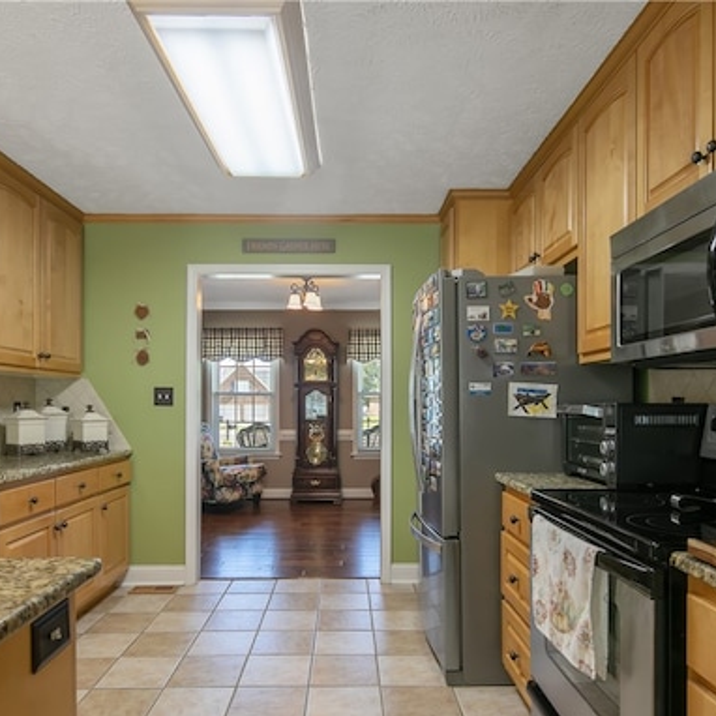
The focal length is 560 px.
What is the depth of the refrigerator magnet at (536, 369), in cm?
229.5
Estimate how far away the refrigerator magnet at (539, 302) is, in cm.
230.2
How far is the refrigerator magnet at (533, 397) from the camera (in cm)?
229.5
